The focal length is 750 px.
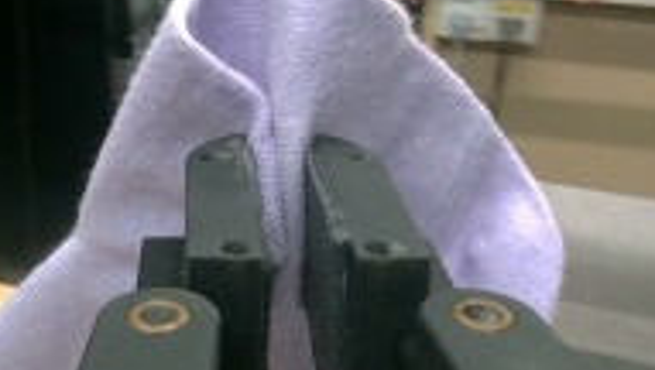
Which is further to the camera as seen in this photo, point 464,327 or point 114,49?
point 114,49

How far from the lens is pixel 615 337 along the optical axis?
5.295 ft

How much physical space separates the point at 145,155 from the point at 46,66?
1356mm

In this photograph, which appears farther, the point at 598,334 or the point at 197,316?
the point at 598,334

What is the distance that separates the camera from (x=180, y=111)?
0.098 m

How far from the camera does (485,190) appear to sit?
0.112 meters

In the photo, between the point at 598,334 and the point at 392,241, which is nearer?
the point at 392,241

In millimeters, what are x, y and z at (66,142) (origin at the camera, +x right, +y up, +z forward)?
(-514, 84, 1414)

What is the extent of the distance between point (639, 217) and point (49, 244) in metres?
1.513

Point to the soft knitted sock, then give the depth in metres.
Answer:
[317,77], 0.107 metres

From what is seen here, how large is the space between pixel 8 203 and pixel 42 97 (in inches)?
9.26

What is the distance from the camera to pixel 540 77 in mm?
1376

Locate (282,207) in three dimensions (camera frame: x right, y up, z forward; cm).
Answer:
(-0.6, -0.3, 10.1)

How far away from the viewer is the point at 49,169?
141.8 cm

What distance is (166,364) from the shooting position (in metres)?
0.062

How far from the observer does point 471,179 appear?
11.3 centimetres

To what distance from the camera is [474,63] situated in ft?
4.555

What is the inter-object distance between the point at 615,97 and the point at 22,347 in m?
1.383
